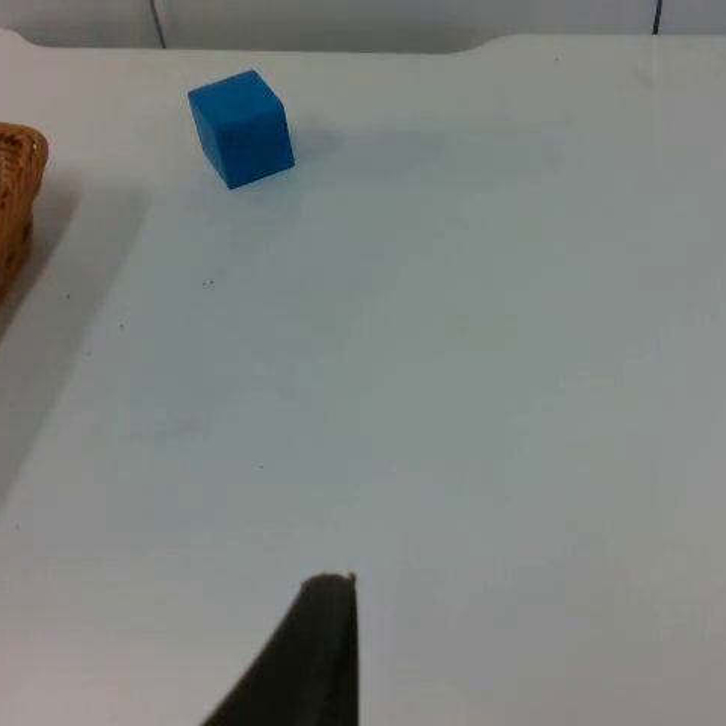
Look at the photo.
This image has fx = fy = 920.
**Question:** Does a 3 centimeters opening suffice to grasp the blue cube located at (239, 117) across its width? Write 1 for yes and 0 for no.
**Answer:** 0

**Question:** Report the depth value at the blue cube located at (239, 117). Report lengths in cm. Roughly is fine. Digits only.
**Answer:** 59

